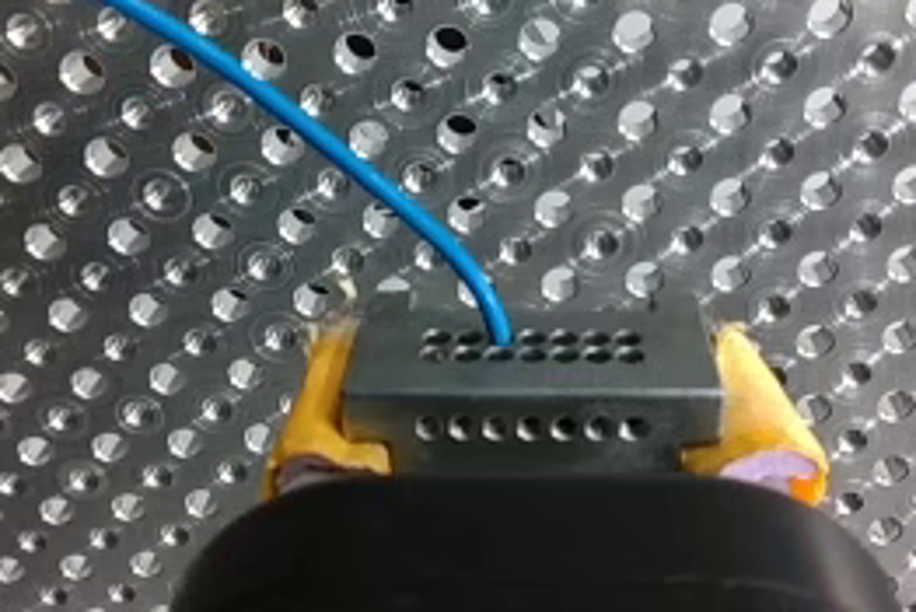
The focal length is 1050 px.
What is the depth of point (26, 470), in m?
0.280
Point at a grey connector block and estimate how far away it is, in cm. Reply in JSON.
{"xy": [596, 396], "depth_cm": 11.5}
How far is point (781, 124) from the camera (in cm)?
23.1
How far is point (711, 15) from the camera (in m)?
0.221
